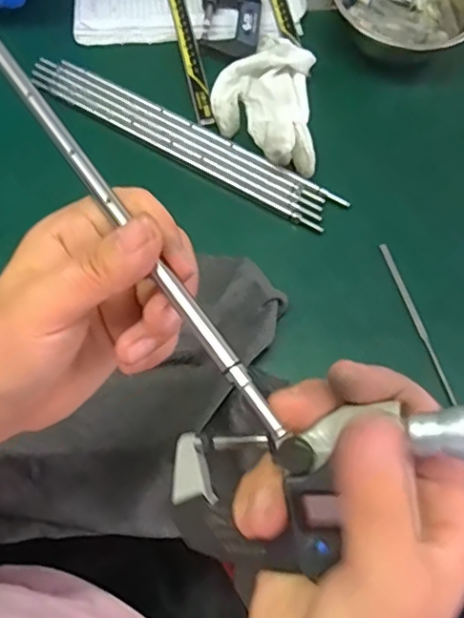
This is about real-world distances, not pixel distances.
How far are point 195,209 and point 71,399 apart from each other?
23.6 centimetres

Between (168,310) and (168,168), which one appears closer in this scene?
(168,310)

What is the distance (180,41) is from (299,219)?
212 mm

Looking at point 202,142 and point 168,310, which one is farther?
point 202,142

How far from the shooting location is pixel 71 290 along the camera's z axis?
19.6cm

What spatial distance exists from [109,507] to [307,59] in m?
0.382

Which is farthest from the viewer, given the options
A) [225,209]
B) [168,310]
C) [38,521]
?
[225,209]

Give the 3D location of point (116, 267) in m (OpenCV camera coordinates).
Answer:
(-0.041, -0.015, 0.197)

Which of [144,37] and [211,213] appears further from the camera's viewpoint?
[144,37]

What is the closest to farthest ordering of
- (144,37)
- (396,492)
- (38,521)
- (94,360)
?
1. (396,492)
2. (94,360)
3. (38,521)
4. (144,37)

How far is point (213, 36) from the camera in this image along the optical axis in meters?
0.503

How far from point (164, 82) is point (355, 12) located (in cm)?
18.6

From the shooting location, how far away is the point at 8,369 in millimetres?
199

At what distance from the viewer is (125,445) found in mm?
357

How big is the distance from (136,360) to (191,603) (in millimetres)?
283

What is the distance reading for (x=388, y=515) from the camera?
0.524 ft

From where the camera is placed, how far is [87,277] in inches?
7.72

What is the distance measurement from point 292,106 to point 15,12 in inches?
11.15

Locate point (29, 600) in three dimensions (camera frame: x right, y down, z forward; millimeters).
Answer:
(-122, 174, 346)

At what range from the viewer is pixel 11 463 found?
34.4cm

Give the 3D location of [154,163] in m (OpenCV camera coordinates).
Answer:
(-0.063, -0.118, 0.447)

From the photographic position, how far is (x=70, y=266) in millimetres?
199

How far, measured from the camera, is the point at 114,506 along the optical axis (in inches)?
13.27
